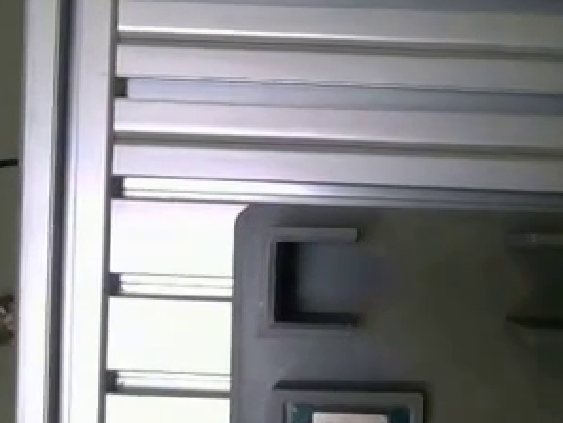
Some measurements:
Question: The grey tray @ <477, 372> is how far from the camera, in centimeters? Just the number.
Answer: 29

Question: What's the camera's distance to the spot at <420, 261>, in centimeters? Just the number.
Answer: 29

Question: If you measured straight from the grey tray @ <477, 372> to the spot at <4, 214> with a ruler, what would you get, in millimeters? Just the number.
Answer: 1007

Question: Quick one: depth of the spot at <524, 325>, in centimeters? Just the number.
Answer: 27

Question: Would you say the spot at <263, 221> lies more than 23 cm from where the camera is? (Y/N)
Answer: Y

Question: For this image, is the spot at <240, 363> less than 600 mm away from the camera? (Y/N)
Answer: Y

